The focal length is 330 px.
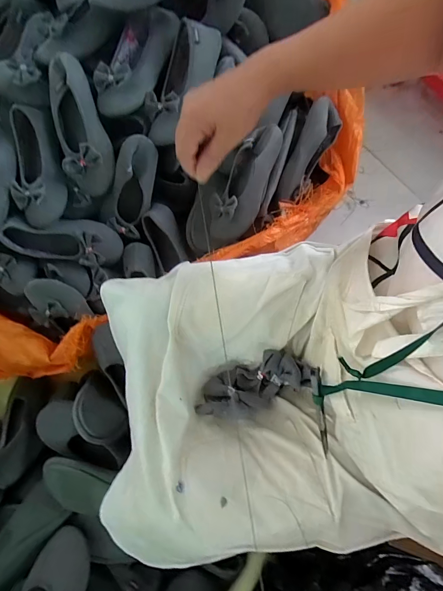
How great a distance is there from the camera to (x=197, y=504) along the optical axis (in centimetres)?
36.4

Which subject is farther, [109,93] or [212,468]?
[109,93]

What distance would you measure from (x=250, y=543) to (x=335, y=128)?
0.731m

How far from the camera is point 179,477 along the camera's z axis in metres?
0.374

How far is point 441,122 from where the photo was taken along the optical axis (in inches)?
42.22

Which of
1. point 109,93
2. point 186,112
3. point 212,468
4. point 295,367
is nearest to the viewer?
point 186,112

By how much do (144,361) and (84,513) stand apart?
1.189 feet

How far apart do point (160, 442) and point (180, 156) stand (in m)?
0.331

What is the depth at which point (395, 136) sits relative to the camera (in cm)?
116.0

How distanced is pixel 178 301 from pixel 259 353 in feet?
0.420

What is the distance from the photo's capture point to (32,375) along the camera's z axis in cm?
65.7

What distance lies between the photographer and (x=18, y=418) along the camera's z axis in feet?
2.337

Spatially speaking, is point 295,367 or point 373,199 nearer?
point 295,367

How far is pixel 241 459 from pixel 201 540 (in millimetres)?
94

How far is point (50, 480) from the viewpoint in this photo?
57.5cm

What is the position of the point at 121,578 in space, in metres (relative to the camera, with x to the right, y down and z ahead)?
(-0.172, 0.484, 0.567)

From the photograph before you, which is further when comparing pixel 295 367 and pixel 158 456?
pixel 295 367

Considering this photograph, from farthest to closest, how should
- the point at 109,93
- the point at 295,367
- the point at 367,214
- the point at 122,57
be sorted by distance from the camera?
the point at 367,214 → the point at 122,57 → the point at 109,93 → the point at 295,367

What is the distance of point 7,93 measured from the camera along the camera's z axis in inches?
24.55

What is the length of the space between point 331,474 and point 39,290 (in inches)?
22.79

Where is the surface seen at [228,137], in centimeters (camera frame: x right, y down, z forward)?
(0.8, -16.9, 35.5)

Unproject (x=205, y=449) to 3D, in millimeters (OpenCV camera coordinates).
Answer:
(-19, 181, 390)

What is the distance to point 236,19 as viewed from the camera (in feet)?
2.249
